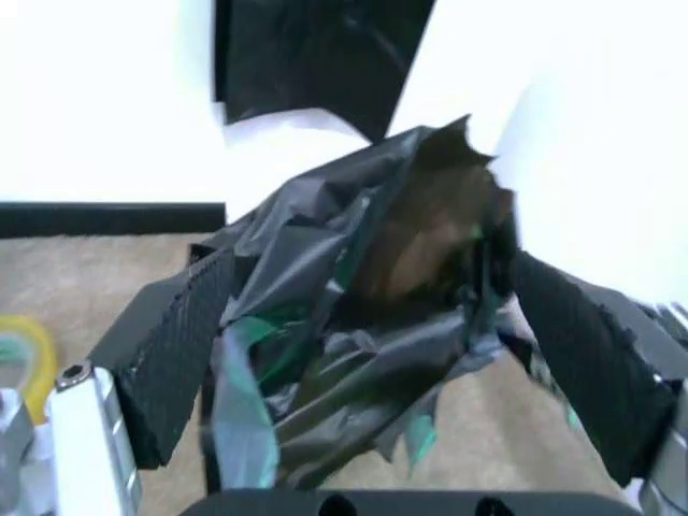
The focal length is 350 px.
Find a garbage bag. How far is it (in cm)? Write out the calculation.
Pixel: (338, 56)
Endpoints: (214, 70), (407, 70)
Span in the image = 407 − 214 = 193 px
Physical span ≈ 28.4 cm
Depth = focal length × physical span ÷ span in the image = 350 × 28.4 ÷ 193 = 51.5 cm
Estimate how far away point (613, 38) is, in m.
0.611
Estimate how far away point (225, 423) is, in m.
0.193
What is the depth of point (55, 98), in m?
0.457
